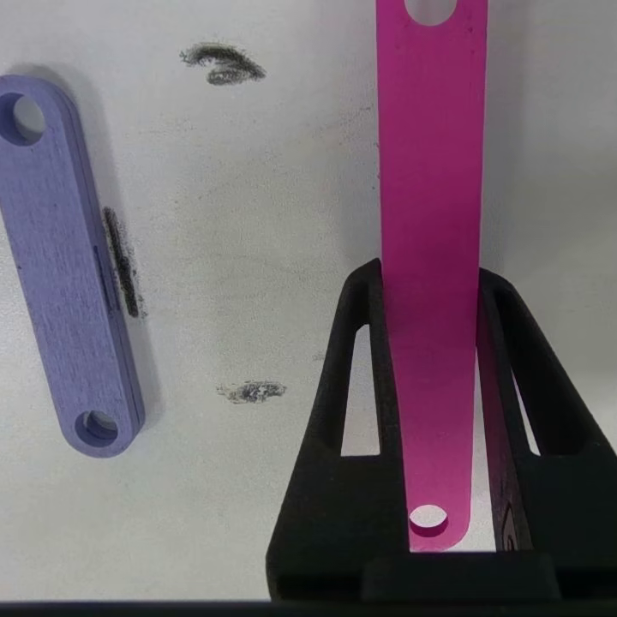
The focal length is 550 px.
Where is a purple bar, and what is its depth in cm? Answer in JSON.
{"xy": [61, 265], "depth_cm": 12.1}
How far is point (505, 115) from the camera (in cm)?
11.9
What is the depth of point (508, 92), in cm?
11.7
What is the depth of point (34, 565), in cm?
15.7
